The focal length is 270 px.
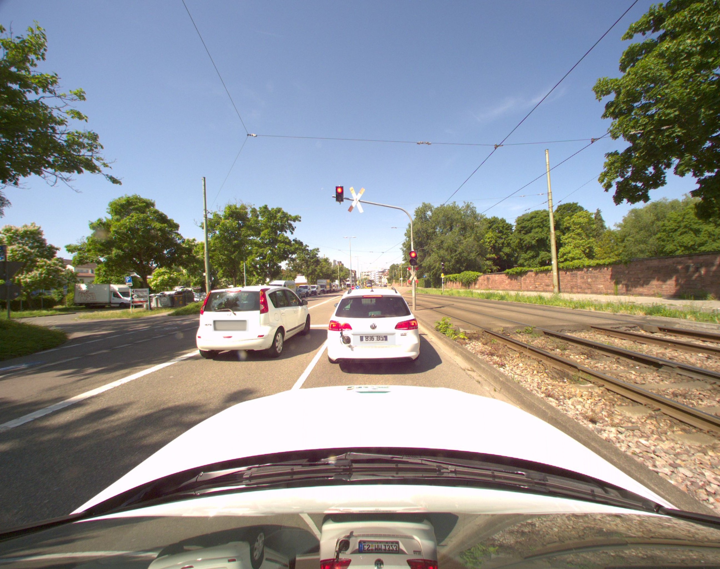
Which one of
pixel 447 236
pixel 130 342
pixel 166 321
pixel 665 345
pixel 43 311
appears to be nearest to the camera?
pixel 665 345

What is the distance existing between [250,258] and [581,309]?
29351 mm

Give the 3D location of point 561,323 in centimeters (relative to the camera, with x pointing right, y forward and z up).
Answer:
(587, 804, -119)

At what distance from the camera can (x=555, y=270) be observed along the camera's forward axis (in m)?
20.0

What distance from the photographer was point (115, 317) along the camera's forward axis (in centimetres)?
1896

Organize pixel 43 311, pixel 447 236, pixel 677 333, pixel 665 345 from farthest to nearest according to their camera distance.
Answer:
pixel 447 236
pixel 43 311
pixel 677 333
pixel 665 345

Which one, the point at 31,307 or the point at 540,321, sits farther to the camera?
the point at 31,307

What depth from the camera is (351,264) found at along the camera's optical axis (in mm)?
49208

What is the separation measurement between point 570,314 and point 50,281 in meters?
44.3

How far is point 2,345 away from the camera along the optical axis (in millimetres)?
7443

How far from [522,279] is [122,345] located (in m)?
28.3

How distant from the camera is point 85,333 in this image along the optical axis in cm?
1192

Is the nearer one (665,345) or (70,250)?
(665,345)

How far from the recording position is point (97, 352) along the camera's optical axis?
726 centimetres

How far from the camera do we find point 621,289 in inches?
612

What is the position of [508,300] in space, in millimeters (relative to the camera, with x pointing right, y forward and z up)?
(8757, 16436, -1066)

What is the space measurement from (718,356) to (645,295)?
12551mm

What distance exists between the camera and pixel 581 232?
67.7m

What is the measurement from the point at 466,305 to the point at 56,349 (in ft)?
55.4

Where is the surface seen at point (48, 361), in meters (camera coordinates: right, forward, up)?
(-7.85, 6.67, -1.91)

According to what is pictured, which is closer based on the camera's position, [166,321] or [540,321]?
[540,321]

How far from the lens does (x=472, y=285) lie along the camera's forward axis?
3819 cm

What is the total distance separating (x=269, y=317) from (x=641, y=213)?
85.4 m
